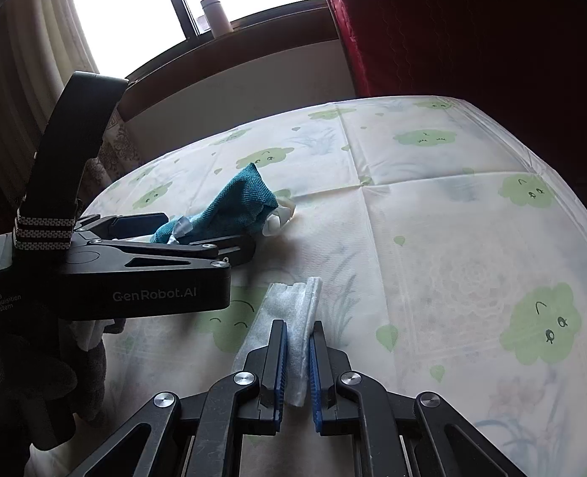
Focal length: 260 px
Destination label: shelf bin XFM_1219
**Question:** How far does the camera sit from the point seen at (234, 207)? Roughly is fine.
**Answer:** About 16 centimetres.

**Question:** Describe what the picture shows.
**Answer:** Two black grippers work over a table covered in a white cloth with green smiling shapes, one holding a thin white piece and the other beside a teal cloth-like item, with a window behind.

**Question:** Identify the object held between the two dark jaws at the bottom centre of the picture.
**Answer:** It is a thin, soft white piece of material that looks like tissue or cloth.

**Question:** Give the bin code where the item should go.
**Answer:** The item should go in bin XFM_1219.

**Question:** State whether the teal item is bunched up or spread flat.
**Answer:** Bunched up

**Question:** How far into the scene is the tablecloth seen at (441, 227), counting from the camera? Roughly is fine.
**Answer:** About 15 centimetres.

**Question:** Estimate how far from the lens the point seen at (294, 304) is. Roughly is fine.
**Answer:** About 12 centimetres.

